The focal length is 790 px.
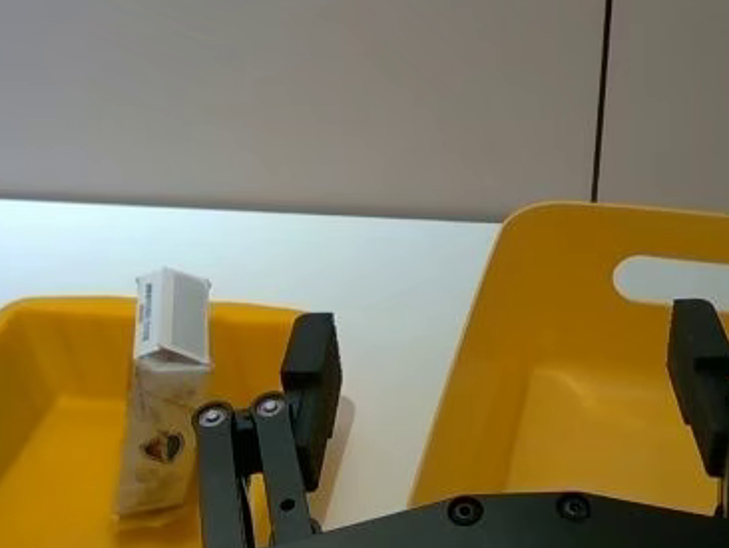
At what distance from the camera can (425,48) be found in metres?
0.527

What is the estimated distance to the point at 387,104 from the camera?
0.561 metres

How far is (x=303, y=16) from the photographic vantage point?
20.86 inches

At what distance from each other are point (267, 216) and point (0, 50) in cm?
22.2

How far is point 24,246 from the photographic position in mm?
618

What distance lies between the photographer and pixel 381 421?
45.9 cm

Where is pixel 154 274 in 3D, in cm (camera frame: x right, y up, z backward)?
(-10.1, 0.1, -39.8)

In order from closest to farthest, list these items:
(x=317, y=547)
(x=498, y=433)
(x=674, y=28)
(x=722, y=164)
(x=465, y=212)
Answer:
(x=317, y=547)
(x=498, y=433)
(x=674, y=28)
(x=722, y=164)
(x=465, y=212)

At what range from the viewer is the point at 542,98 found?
0.534 m

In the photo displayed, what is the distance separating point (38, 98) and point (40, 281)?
5.52 inches

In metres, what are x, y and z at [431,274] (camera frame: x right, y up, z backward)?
(0.048, 0.000, -0.556)

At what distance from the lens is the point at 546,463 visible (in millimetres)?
423

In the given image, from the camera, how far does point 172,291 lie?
1.272ft

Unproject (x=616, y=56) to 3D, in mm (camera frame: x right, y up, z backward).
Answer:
(169, 146, -501)

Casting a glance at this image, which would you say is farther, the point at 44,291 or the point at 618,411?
the point at 44,291

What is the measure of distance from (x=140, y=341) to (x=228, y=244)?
0.789ft

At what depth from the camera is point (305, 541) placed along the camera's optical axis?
0.414 ft

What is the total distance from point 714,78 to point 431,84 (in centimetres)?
19.5

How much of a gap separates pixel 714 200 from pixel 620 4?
17.4 cm

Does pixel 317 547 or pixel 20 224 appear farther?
pixel 20 224

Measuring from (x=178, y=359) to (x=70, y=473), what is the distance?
0.132 meters

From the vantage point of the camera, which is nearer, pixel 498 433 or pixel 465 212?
pixel 498 433

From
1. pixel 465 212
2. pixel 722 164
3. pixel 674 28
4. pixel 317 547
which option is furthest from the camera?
pixel 465 212
